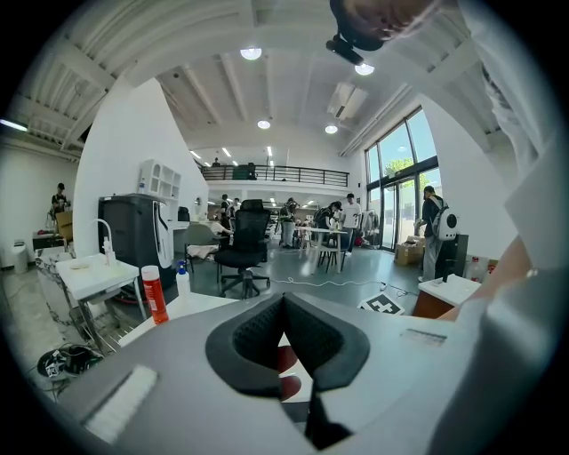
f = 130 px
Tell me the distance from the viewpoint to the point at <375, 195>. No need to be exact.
4.7 m
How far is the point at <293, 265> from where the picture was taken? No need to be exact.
2.5 m
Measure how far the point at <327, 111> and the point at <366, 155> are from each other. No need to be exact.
2.6 m
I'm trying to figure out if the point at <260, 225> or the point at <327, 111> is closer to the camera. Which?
the point at <260, 225>
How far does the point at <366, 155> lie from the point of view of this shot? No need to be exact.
5.0 m
